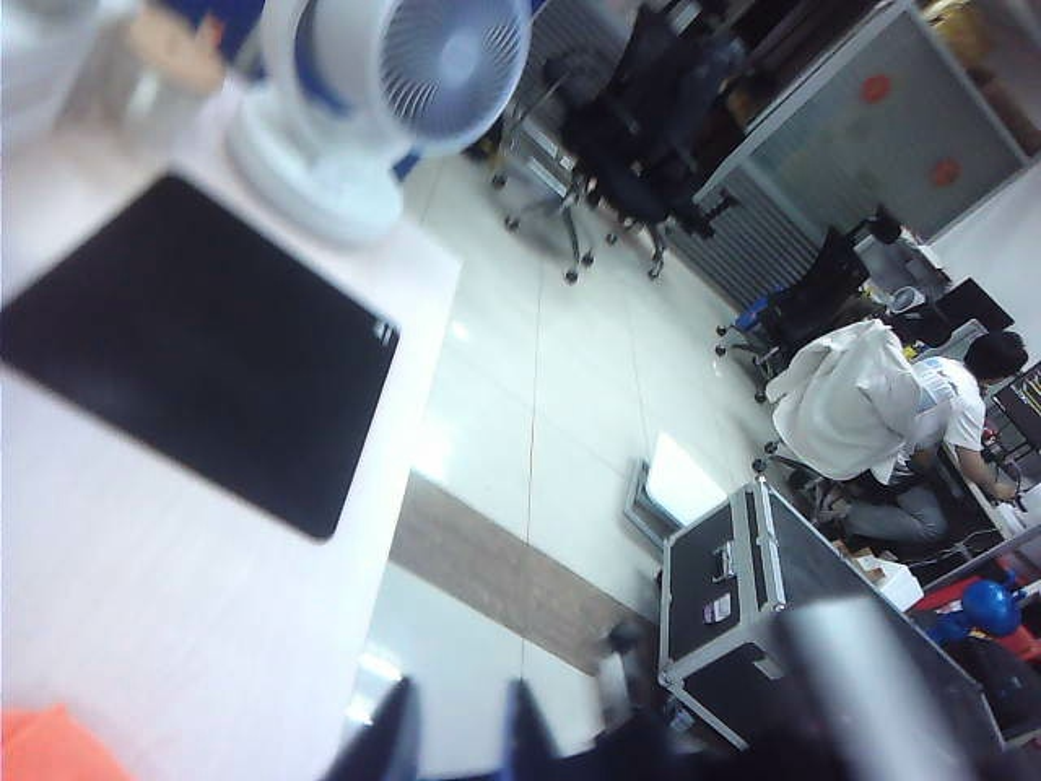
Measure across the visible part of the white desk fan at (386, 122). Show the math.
Physical span ≈ 26.8 cm
Edge pixels: (235, 122), (492, 122)
Span in the image = 492 - 235 = 257 px
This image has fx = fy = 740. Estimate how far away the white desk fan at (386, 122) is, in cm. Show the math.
Depth = focal length · physical span / span in the image = 740 · 26.8 / 257 = 77.2 cm
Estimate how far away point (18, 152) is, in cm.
58.9
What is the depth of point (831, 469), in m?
3.483
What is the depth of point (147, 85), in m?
0.653
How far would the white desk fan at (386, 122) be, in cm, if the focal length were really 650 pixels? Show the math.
Depth = focal length · physical span / span in the image = 650 · 26.8 / 257 = 67.8 cm
